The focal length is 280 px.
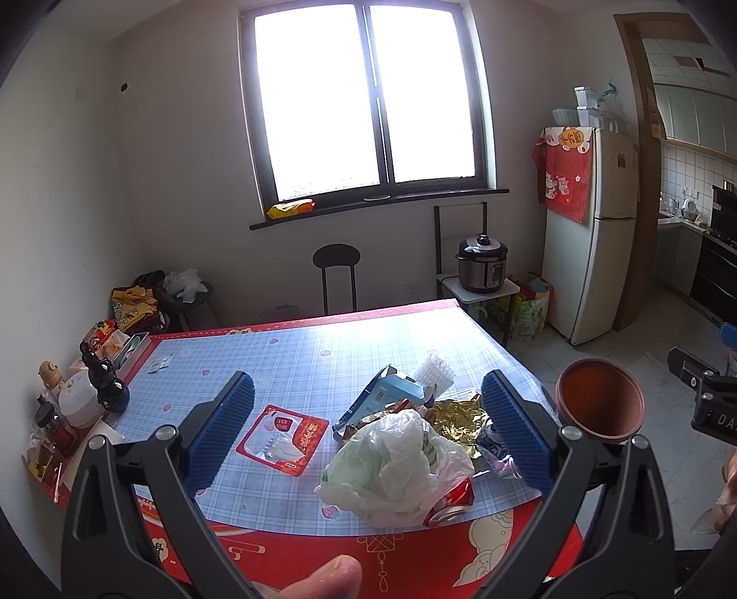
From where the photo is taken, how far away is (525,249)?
1786mm

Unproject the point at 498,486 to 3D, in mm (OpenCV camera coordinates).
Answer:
(201, 296, 334)

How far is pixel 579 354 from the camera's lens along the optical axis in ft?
4.694

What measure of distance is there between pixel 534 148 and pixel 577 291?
0.939 meters

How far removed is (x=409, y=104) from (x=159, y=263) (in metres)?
1.778

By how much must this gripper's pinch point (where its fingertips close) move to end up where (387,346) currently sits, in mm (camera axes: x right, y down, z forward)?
(46, 91, 577)

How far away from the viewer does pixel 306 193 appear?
5.040ft

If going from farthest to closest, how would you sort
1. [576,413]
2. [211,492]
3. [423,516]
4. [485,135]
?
[485,135] → [576,413] → [211,492] → [423,516]

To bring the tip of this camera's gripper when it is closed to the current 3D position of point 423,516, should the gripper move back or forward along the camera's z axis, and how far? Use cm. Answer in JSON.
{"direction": "forward", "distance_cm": 15.2}

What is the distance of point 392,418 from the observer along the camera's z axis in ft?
1.043

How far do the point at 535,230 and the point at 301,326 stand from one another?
1.737m

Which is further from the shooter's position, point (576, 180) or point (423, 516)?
point (576, 180)

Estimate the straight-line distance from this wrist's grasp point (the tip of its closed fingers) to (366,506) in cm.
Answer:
26.6

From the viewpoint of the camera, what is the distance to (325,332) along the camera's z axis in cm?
79.6

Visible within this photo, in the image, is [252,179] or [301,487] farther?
[252,179]

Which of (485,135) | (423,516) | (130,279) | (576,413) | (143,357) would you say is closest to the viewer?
(423,516)

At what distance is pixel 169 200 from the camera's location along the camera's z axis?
1242mm

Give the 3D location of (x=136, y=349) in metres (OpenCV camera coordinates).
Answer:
(-0.831, 0.191, 0.749)

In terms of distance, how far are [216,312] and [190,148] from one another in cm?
98.5

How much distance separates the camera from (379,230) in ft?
5.142

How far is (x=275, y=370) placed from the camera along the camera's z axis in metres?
0.669

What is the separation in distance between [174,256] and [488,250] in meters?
1.738

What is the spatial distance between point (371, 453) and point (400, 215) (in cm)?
141.6

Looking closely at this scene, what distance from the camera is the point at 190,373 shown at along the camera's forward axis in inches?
26.59

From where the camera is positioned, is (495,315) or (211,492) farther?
(495,315)

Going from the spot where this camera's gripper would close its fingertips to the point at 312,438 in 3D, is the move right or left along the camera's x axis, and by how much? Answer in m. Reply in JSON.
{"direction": "left", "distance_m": 0.096}

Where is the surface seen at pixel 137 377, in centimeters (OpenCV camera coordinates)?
(-74.8, 26.3, 66.4)
